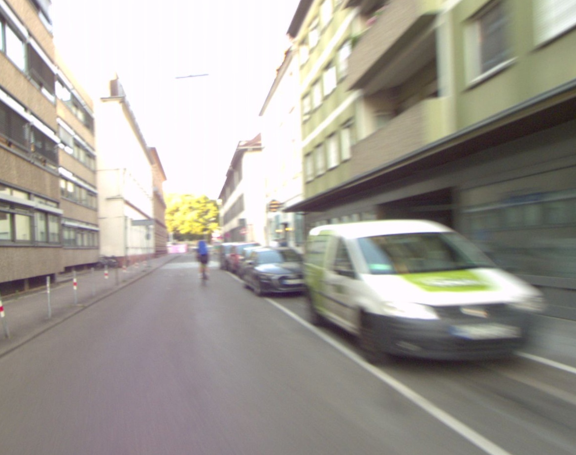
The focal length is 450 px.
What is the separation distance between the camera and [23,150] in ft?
44.7

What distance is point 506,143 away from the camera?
8.60m

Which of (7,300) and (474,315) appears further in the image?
(7,300)

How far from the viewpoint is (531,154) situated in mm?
8929

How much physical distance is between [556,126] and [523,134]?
0.41 metres

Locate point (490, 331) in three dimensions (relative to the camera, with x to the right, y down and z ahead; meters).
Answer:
(1.94, 1.08, 5.26)

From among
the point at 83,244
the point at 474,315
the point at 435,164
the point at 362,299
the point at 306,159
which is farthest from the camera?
the point at 83,244

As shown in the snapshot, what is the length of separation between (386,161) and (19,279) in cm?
1155

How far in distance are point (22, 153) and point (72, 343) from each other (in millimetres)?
9711

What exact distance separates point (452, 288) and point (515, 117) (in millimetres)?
2838

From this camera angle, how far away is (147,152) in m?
55.5

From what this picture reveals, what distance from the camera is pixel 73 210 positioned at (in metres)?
26.4

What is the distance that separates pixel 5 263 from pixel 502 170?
40.8 feet

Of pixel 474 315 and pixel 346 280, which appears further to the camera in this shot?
pixel 346 280

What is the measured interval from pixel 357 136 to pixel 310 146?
637 centimetres

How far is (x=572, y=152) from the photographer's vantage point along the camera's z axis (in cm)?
816

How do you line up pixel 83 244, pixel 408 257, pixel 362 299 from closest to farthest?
pixel 362 299
pixel 408 257
pixel 83 244

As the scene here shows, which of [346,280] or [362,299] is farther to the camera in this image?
[346,280]

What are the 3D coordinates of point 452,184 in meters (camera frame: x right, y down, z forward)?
(3.35, -0.90, 11.28)

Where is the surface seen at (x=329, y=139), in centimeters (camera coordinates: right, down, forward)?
(142, -364, 2020)

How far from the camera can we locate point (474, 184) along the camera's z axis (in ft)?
34.4

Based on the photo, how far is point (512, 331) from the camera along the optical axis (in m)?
5.32

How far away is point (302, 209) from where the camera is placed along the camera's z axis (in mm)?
21577
